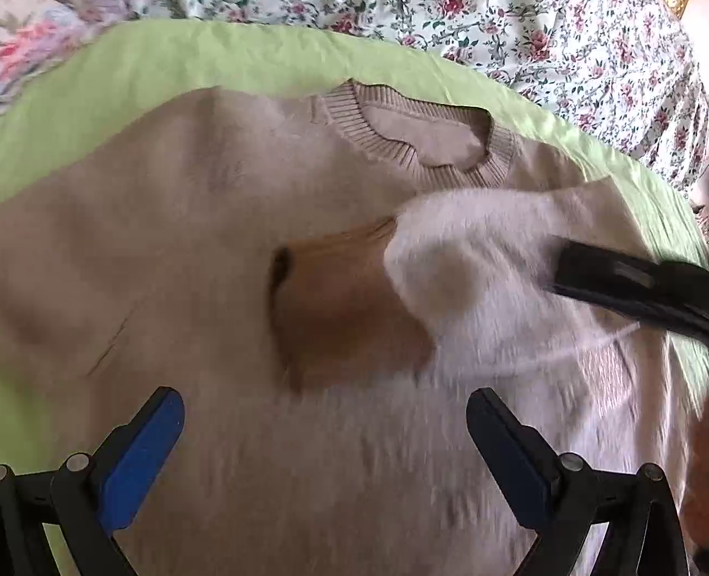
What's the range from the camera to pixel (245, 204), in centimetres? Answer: Roughly 15.1 centimetres.
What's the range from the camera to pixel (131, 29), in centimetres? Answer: Roughly 20.3 centimetres.
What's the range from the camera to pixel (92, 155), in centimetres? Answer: Roughly 14.9 centimetres.
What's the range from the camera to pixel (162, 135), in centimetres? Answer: Roughly 14.6 centimetres.
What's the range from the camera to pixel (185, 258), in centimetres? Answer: Roughly 13.7 centimetres.
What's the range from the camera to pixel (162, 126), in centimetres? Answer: Roughly 14.8 centimetres.
